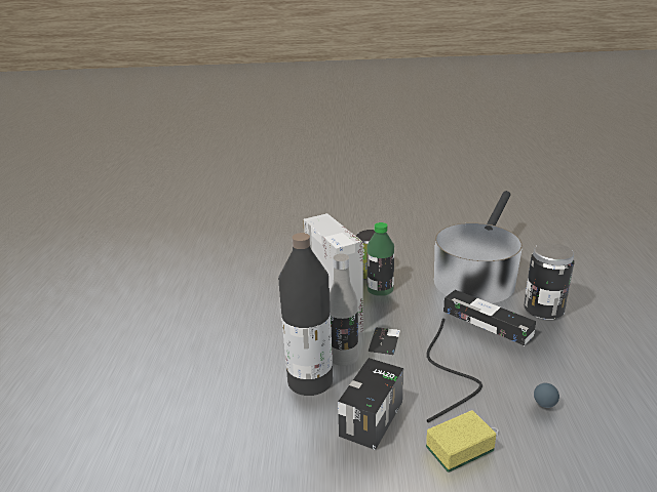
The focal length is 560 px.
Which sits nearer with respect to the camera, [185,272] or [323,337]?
[323,337]

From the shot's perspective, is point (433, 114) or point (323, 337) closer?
point (323, 337)

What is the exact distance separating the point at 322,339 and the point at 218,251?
663 mm

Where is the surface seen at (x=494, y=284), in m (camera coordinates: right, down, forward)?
(0.376, 0.087, 1.263)

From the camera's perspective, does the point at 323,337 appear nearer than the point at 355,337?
Yes

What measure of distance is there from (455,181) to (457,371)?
3.381 feet

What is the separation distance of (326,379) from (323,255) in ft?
0.838

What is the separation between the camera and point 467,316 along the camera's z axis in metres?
1.222

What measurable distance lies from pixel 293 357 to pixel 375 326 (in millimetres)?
275

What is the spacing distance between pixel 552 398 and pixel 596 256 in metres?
0.634

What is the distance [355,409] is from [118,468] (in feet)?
1.304

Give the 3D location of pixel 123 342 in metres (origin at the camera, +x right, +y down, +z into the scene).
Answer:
(-0.443, 0.210, 1.205)

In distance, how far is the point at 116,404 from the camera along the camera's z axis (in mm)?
1038

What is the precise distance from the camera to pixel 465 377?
1069 millimetres

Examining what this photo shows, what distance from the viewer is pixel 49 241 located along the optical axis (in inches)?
65.39

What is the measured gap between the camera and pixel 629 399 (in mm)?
1003

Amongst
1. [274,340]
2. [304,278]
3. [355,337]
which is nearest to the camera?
[304,278]

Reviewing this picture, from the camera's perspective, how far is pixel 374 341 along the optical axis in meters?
1.176

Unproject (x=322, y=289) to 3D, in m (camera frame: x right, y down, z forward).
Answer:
(-0.010, 0.074, 0.950)

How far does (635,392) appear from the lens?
3.342 feet

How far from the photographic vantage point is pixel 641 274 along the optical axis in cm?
138.0

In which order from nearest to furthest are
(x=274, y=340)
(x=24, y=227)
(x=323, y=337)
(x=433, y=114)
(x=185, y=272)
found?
(x=323, y=337)
(x=274, y=340)
(x=185, y=272)
(x=24, y=227)
(x=433, y=114)

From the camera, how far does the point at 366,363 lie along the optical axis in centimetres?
99.3
